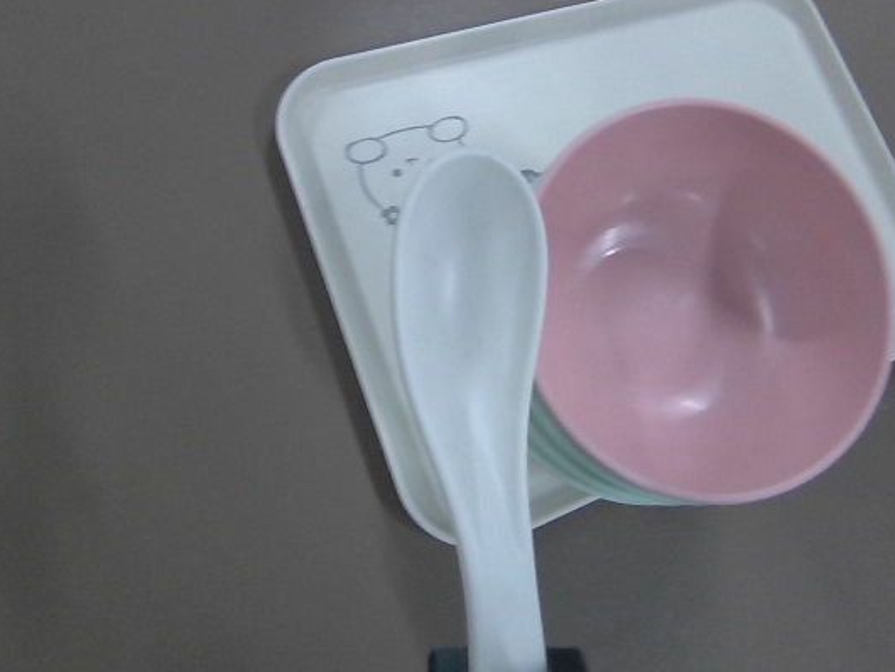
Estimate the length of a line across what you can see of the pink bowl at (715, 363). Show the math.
True size ~ 13.7 cm
Opposite edges: (712, 502), (715, 102)
Size in the image = sqrt((715 - 712)**2 + (502 - 102)**2) = 400 px
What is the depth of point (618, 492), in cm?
25.8
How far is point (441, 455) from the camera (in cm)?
15.7
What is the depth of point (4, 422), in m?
0.292
